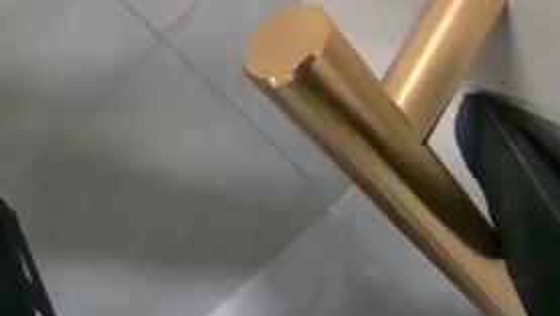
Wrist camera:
Please report the distance between the lens and the surface at (150, 146). Answer in a sentence. Seen from the camera, the surface at (150, 146) lies at a depth of 72.5 centimeters.
Which of these is closer to the viewer: the surface at (89, 1) or the surface at (142, 302)? Answer in a sentence. Of the surface at (89, 1) and the surface at (142, 302), the one in front from the camera's view is the surface at (89, 1).
How far from the camera would you say the surface at (120, 197) is? Answer in a sentence. Looking through the camera, the surface at (120, 197) is about 76.3 centimeters away.
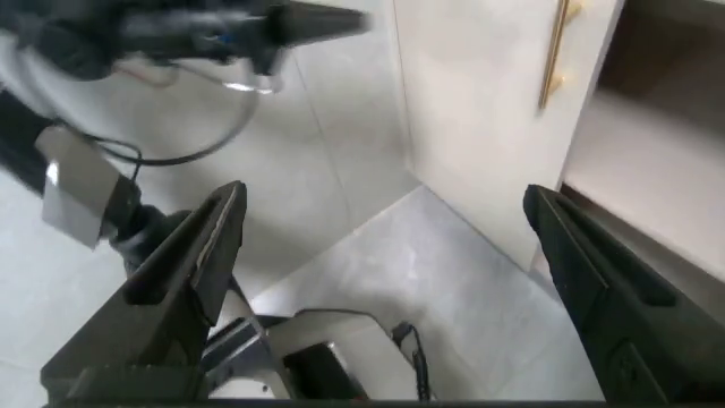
Please report the distance between the lens and the surface at (369, 272). Answer in a sentence. Seen from the camera, the surface at (369, 272) lies at a depth of 107.5 centimeters.
Which of these is closer to the viewer: the surface at (437, 367) or the surface at (667, 110)? Answer in a sentence. Of the surface at (437, 367) and the surface at (667, 110), the one in front from the camera's view is the surface at (667, 110).
How far from the camera would you say the surface at (440, 244) is? Answer in a sentence. Looking through the camera, the surface at (440, 244) is about 105.4 centimeters away.
